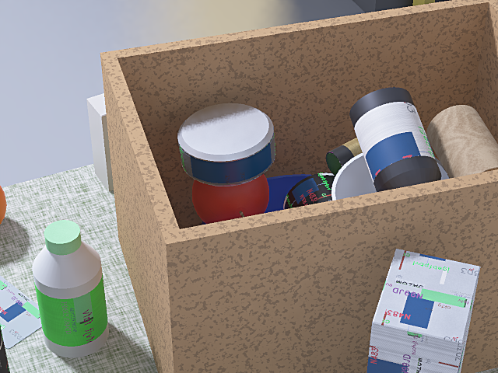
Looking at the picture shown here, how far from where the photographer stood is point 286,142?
105.7 cm

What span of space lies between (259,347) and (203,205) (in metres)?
0.167

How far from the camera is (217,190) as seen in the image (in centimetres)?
96.0

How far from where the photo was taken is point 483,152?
87.7cm

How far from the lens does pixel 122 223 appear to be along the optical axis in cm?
102.4

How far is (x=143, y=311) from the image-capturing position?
98.0cm

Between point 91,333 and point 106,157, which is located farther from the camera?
point 106,157

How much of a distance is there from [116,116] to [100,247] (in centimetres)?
20.7

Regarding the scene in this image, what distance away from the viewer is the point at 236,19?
2.750 metres

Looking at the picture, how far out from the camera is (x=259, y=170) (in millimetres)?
941

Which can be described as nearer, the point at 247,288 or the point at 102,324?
the point at 247,288

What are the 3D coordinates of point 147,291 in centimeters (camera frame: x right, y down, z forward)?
(-8.6, 8.9, 92.1)

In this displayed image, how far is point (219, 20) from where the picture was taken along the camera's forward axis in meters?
2.747

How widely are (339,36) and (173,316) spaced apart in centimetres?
33.4

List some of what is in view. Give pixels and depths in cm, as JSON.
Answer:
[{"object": "bottle", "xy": [393, 140], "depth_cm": 87.7}, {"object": "can", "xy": [226, 144], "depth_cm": 93.3}]

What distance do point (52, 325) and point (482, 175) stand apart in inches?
15.47

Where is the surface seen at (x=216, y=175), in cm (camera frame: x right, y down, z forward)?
(-2.8, -1.0, 93.2)

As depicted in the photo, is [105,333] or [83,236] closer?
[105,333]
